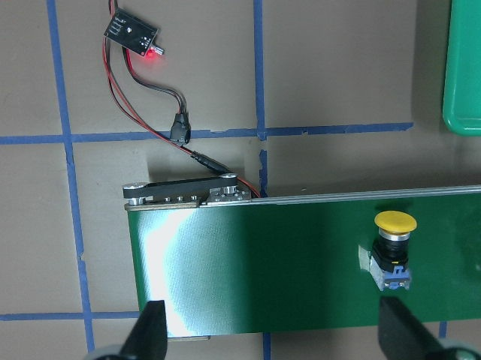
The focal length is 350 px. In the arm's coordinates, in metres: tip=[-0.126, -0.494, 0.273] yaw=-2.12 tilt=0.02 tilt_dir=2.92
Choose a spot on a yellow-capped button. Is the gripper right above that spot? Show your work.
Yellow-capped button: at (393, 221)
Going straight down, the gripper lands at: (254, 208)
Gap right in the picture ~ 0.142 m
Gap up in the picture ~ -0.012 m
Picture right, in the arm's axes = (cos(yaw), sin(yaw)) = (cos(-2.12), sin(-2.12)) = (-0.522, -0.853)
Picture up, in the arm's axes = (-sin(yaw), cos(yaw)) = (0.853, -0.522)
Move = gap right * picture right + gap up * picture up = 0.142 * (-0.522, -0.853) + (-0.012) * (0.853, -0.522) = (-0.084, -0.115) m
New position = tip + move = (-0.126, -0.494) + (-0.084, -0.115) = (-0.210, -0.609) m
Distance to move = sqrt((-0.084)**2 + (-0.115)**2) = 0.142 m
Lined up (within 0.02 m)? 0.142 >= 0.02, so no
